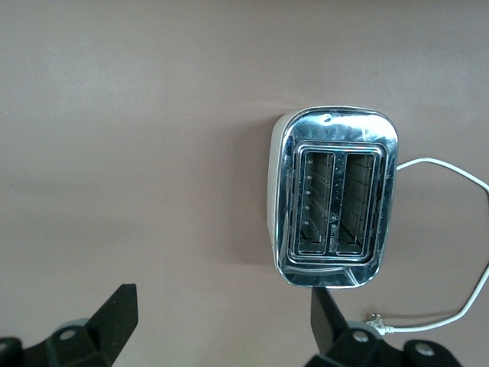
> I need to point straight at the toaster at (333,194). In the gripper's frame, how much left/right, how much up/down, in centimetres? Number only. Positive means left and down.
[-12.8, -2.0]
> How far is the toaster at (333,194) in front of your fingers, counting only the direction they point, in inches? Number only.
9.0
